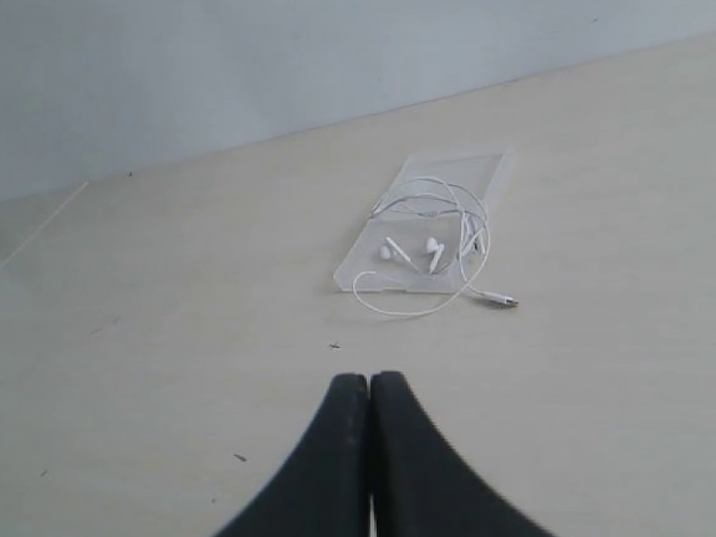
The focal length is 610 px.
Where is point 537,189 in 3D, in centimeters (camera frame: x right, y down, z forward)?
(15.3, -6.7, 52.0)

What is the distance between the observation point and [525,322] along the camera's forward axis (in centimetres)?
42.0

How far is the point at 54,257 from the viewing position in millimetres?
841

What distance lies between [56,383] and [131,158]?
492mm

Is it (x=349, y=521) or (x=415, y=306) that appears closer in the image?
(x=349, y=521)

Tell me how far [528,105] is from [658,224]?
0.24 meters

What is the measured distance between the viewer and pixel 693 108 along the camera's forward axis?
514 mm

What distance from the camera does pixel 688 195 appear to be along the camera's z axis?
0.44 m

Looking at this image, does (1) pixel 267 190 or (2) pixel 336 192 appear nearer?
(2) pixel 336 192

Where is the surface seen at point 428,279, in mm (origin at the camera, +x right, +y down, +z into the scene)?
(56, 8, 491)

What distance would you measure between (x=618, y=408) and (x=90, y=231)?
2.419 ft

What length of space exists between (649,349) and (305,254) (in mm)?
326

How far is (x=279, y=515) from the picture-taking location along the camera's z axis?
73 mm

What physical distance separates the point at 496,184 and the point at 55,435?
0.45m

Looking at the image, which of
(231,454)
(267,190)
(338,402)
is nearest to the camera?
(338,402)

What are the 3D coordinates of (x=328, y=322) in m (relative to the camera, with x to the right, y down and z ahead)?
(-0.024, 0.045, 0.508)

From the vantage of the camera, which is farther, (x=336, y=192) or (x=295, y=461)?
(x=336, y=192)

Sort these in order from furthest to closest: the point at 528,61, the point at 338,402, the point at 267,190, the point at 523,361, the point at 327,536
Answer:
the point at 267,190
the point at 528,61
the point at 523,361
the point at 338,402
the point at 327,536

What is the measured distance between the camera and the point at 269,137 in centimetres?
86.1

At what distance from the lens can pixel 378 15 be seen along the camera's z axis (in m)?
0.67

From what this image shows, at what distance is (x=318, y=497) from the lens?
0.251 feet

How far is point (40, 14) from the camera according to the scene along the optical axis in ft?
2.70

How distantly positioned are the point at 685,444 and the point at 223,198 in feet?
1.92
